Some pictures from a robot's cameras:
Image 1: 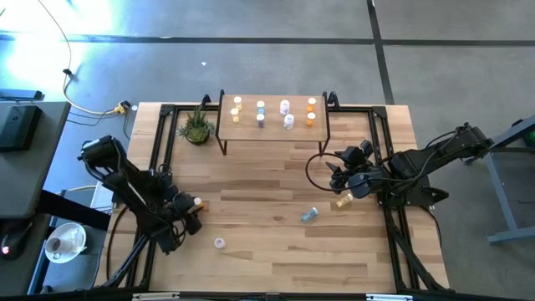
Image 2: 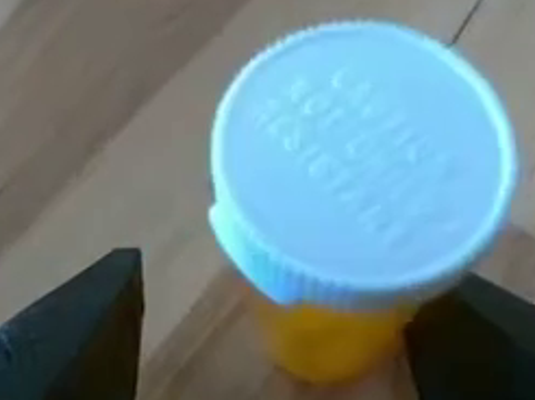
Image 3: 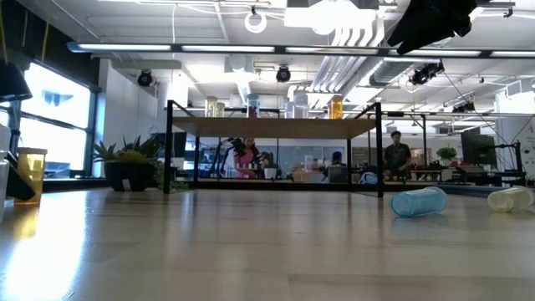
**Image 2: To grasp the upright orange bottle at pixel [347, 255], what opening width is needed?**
2.8 cm

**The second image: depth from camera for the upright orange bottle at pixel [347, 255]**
5.8 cm

